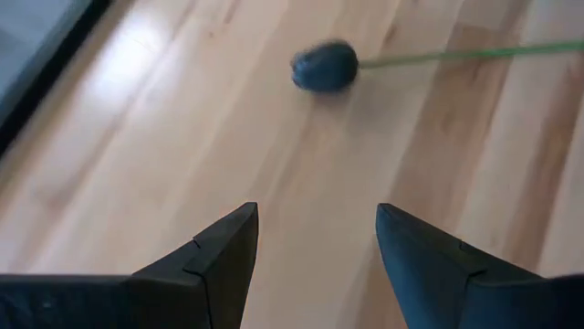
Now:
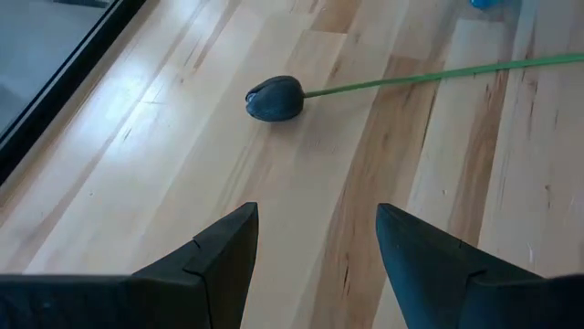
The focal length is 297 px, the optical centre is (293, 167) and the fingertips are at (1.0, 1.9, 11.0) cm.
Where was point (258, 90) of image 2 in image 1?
[309, 58]
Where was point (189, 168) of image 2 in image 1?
[223, 138]
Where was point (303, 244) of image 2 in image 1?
[351, 232]
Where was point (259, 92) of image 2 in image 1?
[310, 61]
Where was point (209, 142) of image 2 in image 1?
[245, 110]
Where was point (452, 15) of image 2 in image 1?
out of view
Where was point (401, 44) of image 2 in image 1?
[469, 9]
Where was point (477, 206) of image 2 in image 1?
[547, 201]
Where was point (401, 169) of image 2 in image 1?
[463, 155]
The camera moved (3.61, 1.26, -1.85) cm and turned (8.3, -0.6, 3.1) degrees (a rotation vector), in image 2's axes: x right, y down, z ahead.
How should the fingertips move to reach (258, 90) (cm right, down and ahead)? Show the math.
Same point in image 1: (309, 58)
Lens distortion: small
With the camera's turn undone = (309, 58) rotated by (-8.3, 0.6, -3.1) degrees = (307, 104)
Shift in x = 307 − 258 = 49 px
Pixels from centre = 307 − 293 = 14 px
Depth = (focal length × move right − pixels from centre × move ahead) ÷ shift = (297 × 3.61 − 14 × (-1.85)) ÷ 49 = (1072.17 − (-25.9)) ÷ 49 = 1098.07 ÷ 49 = 22.4 cm
Right of the camera = (x − centre x) × depth ÷ focal length = (258 − 293) × 22.4 ÷ 297 = -2.6 cm
Down from the camera = (y − centre y) × depth ÷ focal length = (90 − 167) × 22.4 ÷ 297 = -5.8 cm
From the fingertips = (right, down, depth) − fingertips = (-2.6, -5.8, 22.4) − (1.0, 1.9, 11.0) = (-3.6, -7.7, 11.4) cm
Would the fingertips close on that exact spot? no
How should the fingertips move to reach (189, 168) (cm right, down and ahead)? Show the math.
Same point in image 1: (223, 138)
Lens distortion: small
With the camera's turn undone = (223, 138) rotated by (-8.3, 0.6, -3.1) degrees = (226, 185)
Shift in x = 226 − 189 = 37 px
Pixels from centre = 226 − 293 = -67 px
Depth = (focal length × move right − pixels from centre × move ahead) ÷ shift = (297 × 3.61 − (-67) × (-1.85)) ÷ 37 = (1072.17 − 123.95) ÷ 37 = 948.22 ÷ 37 = 25.6 cm
Right of the camera = (x − centre x) × depth ÷ focal length = (189 − 293) × 25.6 ÷ 297 = -9.0 cm
Down from the camera = (y − centre y) × depth ÷ focal length = (168 − 167) × 25.6 ÷ 297 = 0.1 cm
From the fingertips = (right, down, depth) − fingertips = (-9.0, 0.1, 25.6) − (1.0, 1.9, 11.0) = (-10.0, -1.8, 14.6) cm
Would the fingertips close on that exact spot? no
